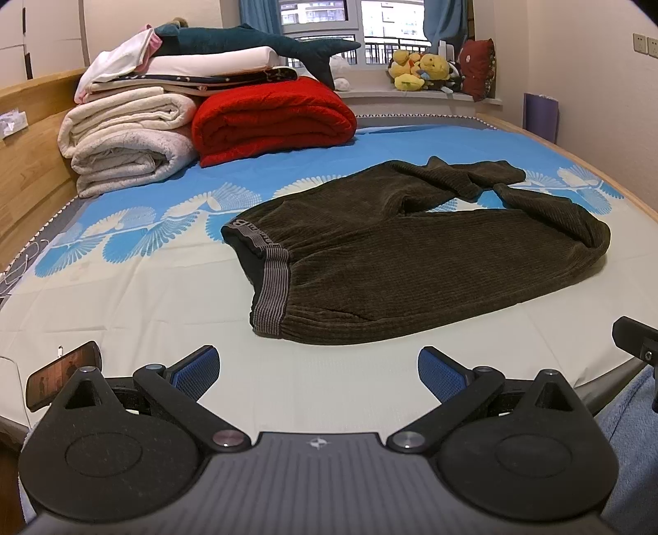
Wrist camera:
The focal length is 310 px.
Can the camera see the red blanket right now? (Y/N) Y
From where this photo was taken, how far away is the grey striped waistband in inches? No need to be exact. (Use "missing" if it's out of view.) 16 inches
